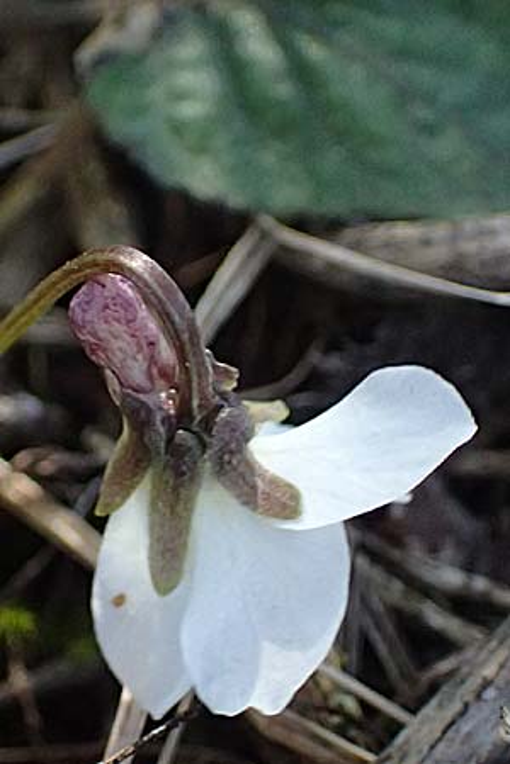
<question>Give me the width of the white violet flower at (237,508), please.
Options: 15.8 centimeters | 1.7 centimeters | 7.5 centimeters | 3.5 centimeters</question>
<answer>1.7 centimeters</answer>
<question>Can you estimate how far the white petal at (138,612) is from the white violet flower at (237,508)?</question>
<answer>0.6 centimeters</answer>
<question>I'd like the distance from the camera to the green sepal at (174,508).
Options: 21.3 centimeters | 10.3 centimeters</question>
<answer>10.3 centimeters</answer>
